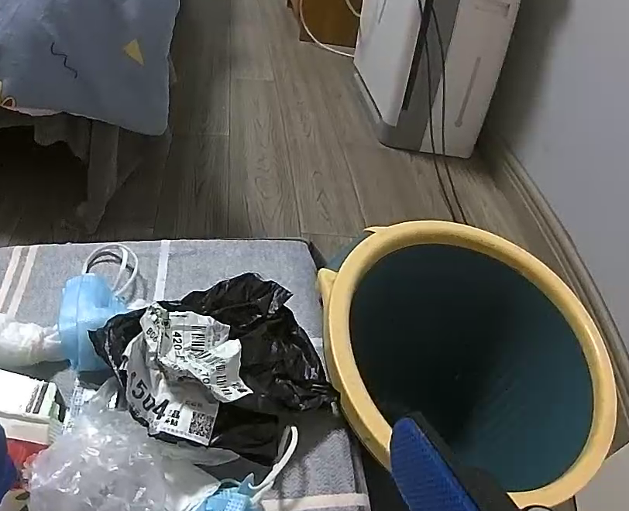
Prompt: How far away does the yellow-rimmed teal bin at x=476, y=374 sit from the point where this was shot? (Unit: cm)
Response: Approximately 49.7cm

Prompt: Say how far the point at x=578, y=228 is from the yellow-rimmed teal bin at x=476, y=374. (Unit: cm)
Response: Approximately 46.7cm

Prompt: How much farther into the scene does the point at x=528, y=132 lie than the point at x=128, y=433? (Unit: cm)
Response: Approximately 70.5cm

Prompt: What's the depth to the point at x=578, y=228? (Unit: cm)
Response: Approximately 79.1cm

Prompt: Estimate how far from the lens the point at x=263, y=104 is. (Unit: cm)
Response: Approximately 109.9cm

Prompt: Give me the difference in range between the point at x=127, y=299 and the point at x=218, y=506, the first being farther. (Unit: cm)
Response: Approximately 11.7cm

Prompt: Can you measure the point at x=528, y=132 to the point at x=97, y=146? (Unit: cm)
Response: Approximately 85.1cm

